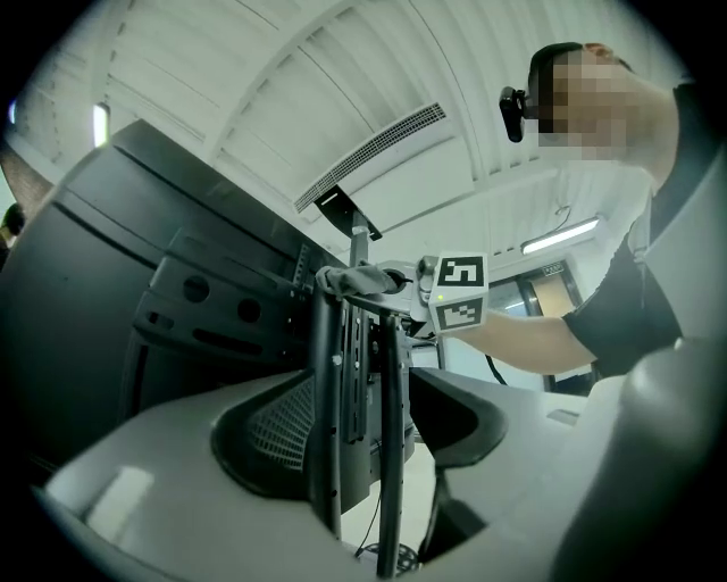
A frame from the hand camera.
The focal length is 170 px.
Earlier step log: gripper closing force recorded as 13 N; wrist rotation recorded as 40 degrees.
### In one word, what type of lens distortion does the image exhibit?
Fisheye

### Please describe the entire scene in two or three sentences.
The scene is an indoor room with a pale, ribbed ceiling, a long vent and bright strip lights. A large dark panel with holes and slots stands on the left, and dark upright posts rise in the centre near a white block with black-and-white markers. On the right, a person in dark clothing, whose face is pixelated, extends an arm toward the centre, while pale, smooth surfaces occupy the foreground.

### i need the depth for point [324, 157]
Roughly is fine.
126 centimetres

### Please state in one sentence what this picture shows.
The picture is a wide-angle view of an indoor space in which a person with a pixelated face reaches toward a device bearing black-and-white square markers, beside dark upright posts and a large dark panel.

### What's the camera depth reading for the point at [352, 277]? Roughly is fine.
21 centimetres

### From where this photo was taken, how far away is point [521, 285]? Roughly is fine.
248 centimetres

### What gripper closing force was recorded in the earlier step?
13 N

